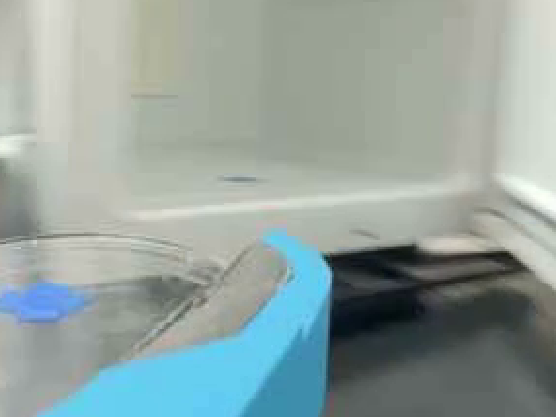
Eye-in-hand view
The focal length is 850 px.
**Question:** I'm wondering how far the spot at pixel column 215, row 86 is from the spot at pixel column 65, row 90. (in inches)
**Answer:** 13.8 in

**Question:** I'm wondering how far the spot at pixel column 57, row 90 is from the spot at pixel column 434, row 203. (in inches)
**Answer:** 10.5 in

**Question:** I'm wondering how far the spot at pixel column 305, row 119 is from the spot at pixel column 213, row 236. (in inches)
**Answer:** 10.7 in

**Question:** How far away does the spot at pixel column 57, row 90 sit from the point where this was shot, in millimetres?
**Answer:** 398 mm

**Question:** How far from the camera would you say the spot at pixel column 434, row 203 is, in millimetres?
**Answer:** 557 mm

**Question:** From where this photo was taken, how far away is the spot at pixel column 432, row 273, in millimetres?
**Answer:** 535 mm

